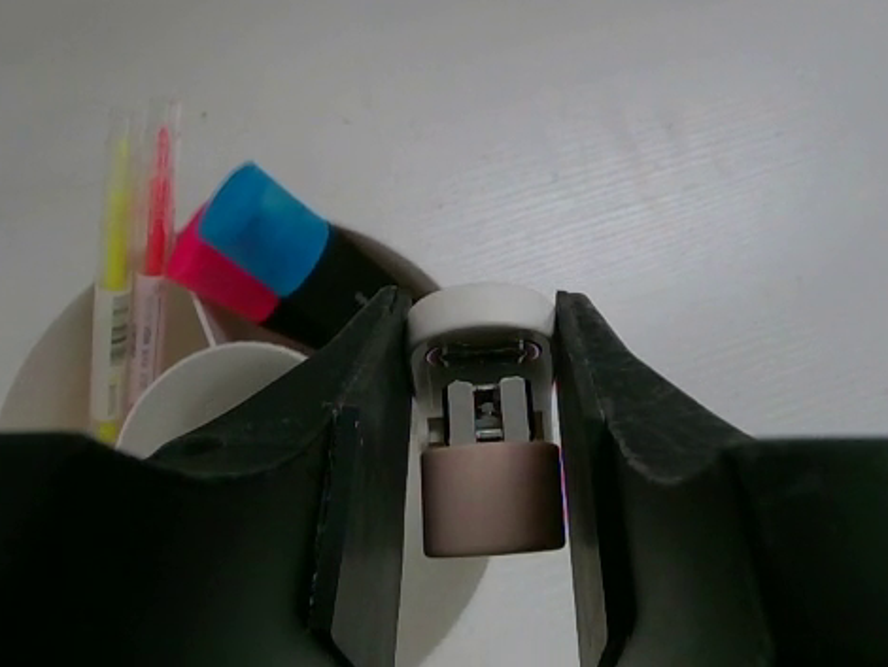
For the blue cap at (x=254, y=223), the width is 0.034 metres.
The distance from the camera to the pink pen comes out to 0.209 metres.
